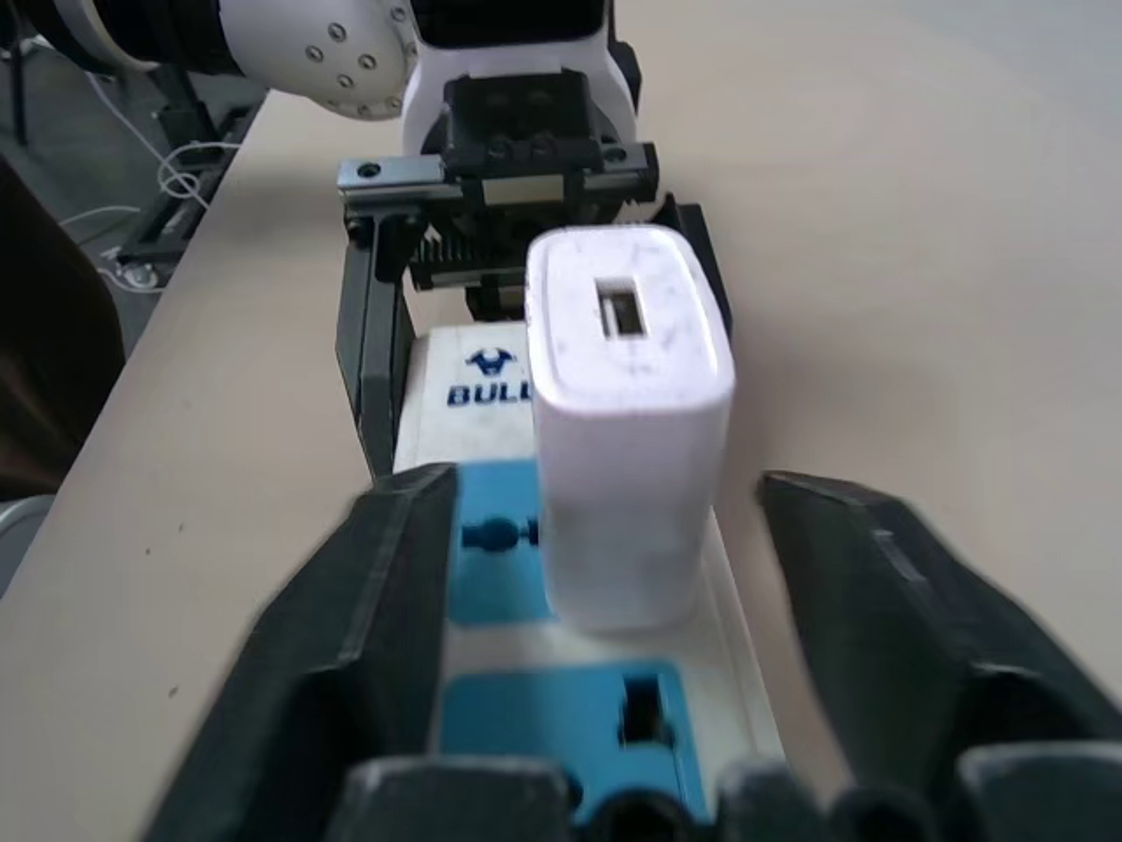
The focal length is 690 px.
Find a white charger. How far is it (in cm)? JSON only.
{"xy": [624, 437], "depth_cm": 8.2}
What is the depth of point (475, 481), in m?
0.125
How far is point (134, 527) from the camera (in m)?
0.163
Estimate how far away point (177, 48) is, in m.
0.237
